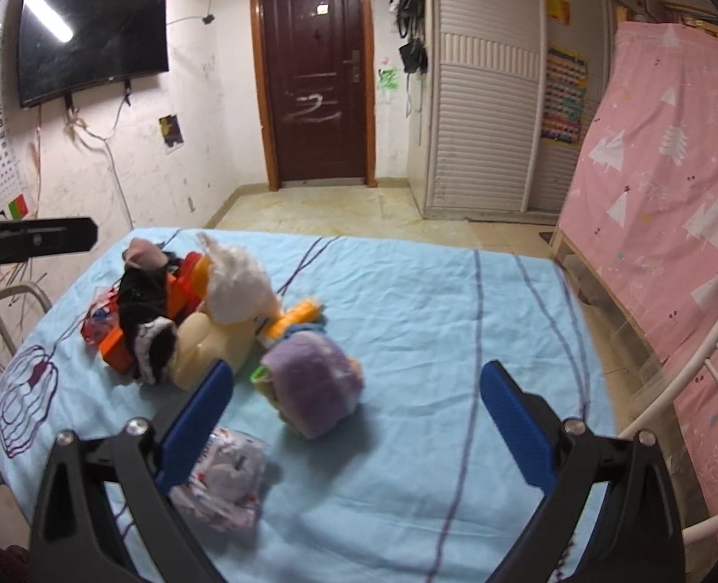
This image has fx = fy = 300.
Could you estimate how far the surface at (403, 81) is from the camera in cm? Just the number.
184
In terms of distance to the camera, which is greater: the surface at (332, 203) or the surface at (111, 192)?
surface at (332, 203)
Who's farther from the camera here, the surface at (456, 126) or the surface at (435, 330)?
surface at (456, 126)
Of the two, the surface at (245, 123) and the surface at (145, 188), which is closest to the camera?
surface at (145, 188)
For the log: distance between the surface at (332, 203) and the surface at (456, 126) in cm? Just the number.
105
